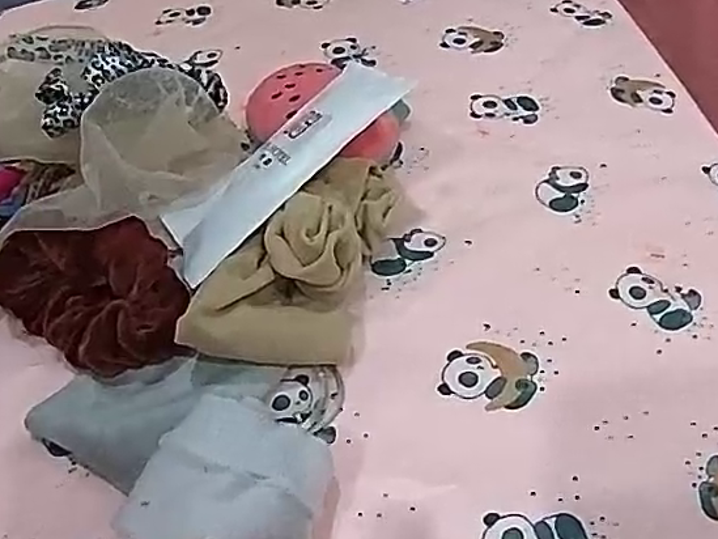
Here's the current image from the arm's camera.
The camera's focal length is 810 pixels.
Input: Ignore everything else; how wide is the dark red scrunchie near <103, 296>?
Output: 5.6 centimetres
